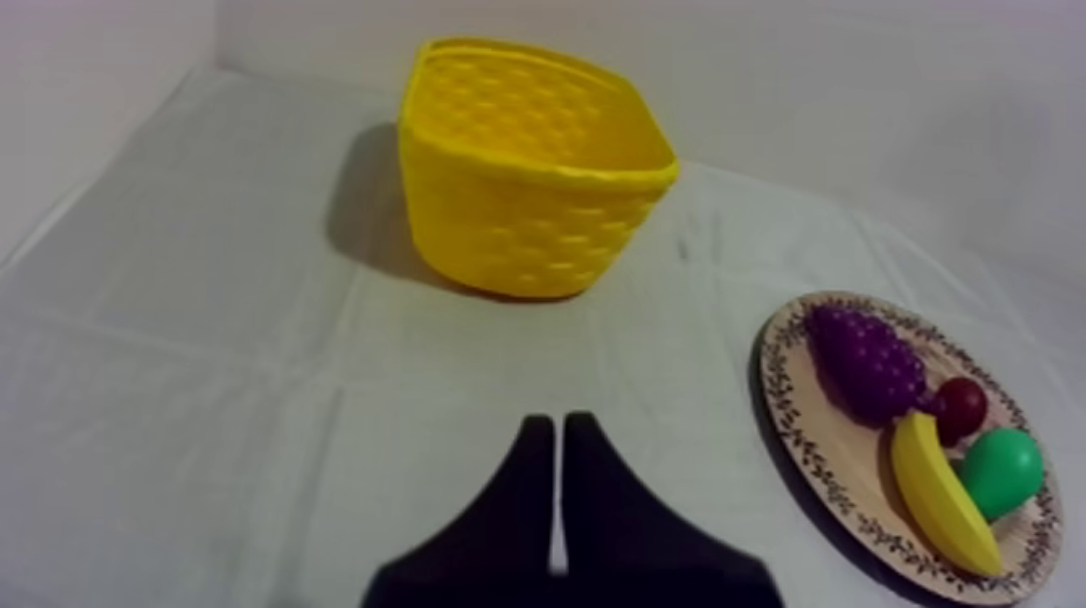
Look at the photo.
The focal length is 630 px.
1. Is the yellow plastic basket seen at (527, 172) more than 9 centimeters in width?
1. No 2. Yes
2. Yes
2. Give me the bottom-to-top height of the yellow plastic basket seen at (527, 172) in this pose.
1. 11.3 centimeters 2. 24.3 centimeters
1. 11.3 centimeters
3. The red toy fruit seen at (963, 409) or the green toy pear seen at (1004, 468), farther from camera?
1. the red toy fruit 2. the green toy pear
1. the red toy fruit
